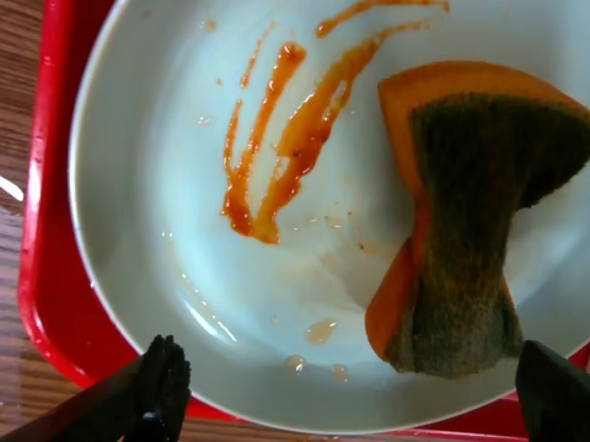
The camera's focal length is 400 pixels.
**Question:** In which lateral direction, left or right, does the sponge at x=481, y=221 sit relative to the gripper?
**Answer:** Easy: right.

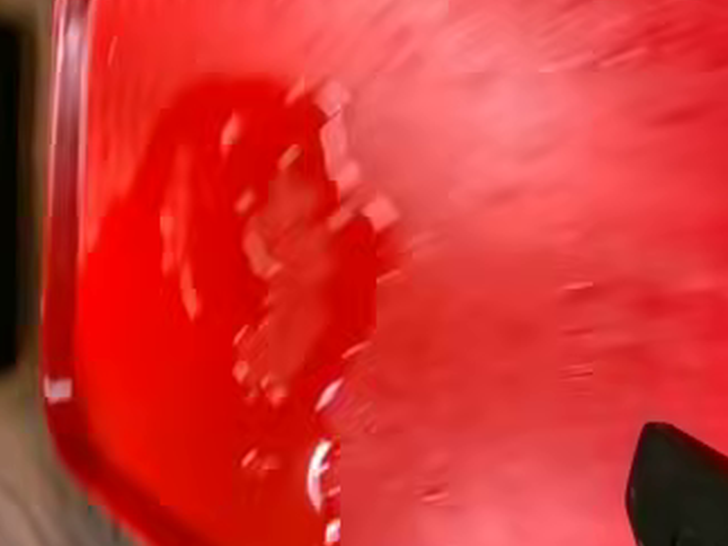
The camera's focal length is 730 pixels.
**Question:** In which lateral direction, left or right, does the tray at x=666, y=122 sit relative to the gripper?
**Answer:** Easy: right.

